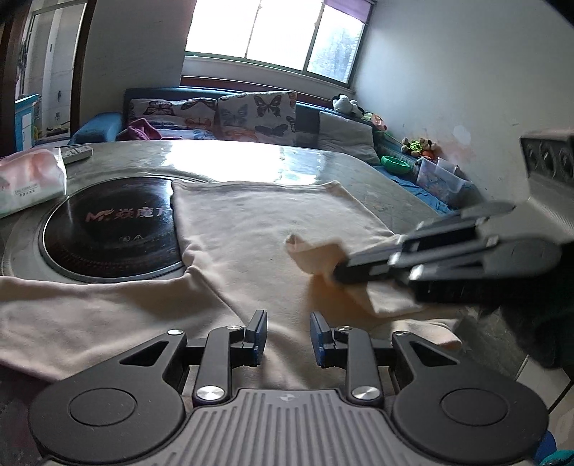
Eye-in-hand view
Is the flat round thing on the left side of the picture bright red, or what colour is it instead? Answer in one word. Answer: Black
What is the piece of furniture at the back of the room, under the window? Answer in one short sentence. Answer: It is a blue couch with patterned pillows on it.
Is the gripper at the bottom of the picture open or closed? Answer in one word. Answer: Open
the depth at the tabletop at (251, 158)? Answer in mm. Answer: Around 536 millimeters.
